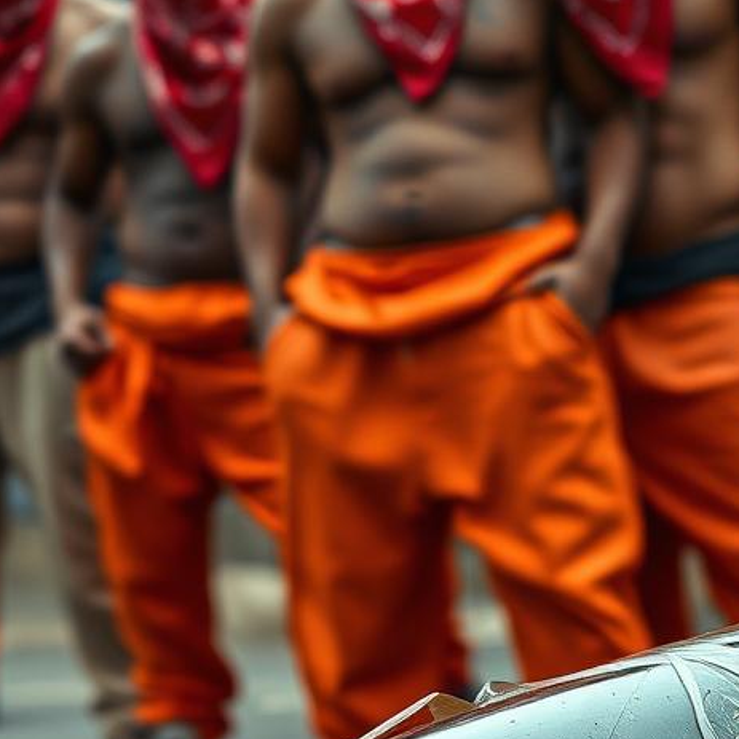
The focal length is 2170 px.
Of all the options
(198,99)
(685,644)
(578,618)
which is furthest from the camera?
(198,99)

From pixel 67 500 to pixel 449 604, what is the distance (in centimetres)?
136

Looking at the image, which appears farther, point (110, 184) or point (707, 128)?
point (110, 184)

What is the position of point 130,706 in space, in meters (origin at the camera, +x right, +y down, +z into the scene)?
(-0.57, 0.80, 5.11)

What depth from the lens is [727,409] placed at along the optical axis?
12.0ft

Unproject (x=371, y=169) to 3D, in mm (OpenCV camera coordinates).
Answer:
(3, -334, 3672)

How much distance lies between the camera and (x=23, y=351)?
507 cm

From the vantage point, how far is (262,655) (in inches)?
402

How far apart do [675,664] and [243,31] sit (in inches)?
120

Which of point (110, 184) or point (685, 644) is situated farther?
point (110, 184)

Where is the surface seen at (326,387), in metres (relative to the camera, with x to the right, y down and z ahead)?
(-0.07, 0.03, 3.63)

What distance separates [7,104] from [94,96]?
33 centimetres

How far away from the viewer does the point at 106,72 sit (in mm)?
4769

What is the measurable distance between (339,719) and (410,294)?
78 cm

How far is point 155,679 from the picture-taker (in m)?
4.86

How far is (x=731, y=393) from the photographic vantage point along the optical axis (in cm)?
365

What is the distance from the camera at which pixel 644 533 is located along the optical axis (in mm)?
3952

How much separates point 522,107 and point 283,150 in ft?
1.67

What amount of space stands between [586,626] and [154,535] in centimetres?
160

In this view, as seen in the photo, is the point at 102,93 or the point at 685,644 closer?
the point at 685,644

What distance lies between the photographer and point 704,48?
3.76 m

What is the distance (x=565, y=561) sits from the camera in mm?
3440

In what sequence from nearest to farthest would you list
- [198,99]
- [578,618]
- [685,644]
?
1. [685,644]
2. [578,618]
3. [198,99]
